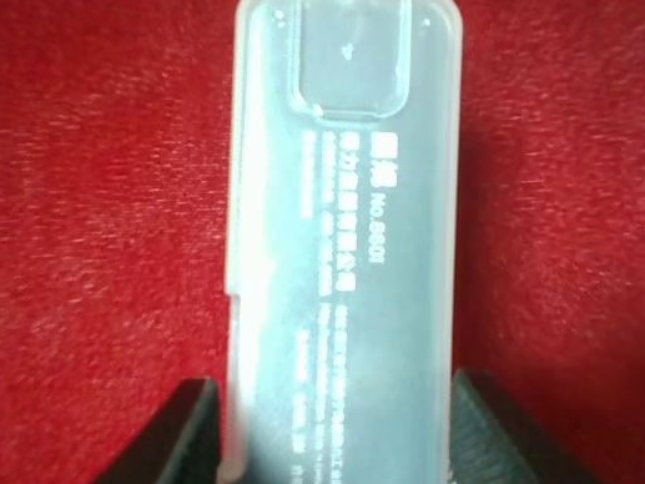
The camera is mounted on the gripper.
(1) Range to the case at <339, 252>?
[A] 4.7 in
[B] 10.4 in
Solution: [A] 4.7 in
(2) Pixel <493, 416> is how far from the camera?
[A] 4.1 in
[B] 8.8 in
[C] 0.9 in
[D] 1.9 in
Solution: [A] 4.1 in
(3) How long would a straight line from pixel <393, 166> to the case at <339, 252> be?
Solution: 0.6 in
(4) Under 9.7 in from the camera, pixel <215, 430>?
[A] No
[B] Yes
Solution: [B] Yes
